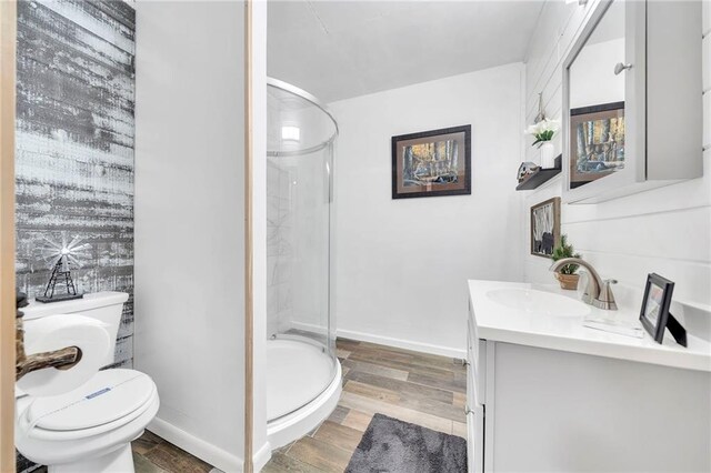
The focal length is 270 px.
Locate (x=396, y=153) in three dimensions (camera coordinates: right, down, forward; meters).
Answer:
(0.38, -0.78, 2.56)

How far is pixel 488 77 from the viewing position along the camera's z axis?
2240mm

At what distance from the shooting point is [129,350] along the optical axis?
1.54 m

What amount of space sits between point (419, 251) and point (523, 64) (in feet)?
5.59

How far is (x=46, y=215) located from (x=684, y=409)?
2308mm

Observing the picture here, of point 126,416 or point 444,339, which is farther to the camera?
point 444,339

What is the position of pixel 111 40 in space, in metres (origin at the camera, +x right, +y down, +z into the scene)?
(-1.31, -1.06, 1.46)

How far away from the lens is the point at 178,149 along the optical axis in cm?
136

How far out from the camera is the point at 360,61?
2.20 meters

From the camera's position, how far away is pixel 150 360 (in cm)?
147

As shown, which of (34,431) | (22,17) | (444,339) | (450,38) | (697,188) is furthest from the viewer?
(444,339)

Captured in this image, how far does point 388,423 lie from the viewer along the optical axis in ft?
5.05

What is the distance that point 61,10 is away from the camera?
1290mm

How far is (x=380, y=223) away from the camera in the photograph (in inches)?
104

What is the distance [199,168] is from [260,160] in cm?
32

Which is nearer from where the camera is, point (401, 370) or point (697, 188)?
point (697, 188)

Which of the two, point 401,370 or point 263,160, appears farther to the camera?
point 401,370

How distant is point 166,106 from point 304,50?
1170 millimetres

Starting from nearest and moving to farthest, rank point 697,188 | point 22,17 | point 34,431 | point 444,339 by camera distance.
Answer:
point 697,188, point 34,431, point 22,17, point 444,339

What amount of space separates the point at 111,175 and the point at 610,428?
2.25 m

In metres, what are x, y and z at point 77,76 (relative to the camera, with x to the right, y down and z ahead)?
(-1.37, -0.79, 1.34)

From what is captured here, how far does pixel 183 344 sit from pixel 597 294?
5.97 ft

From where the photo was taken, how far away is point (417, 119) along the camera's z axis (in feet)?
8.16
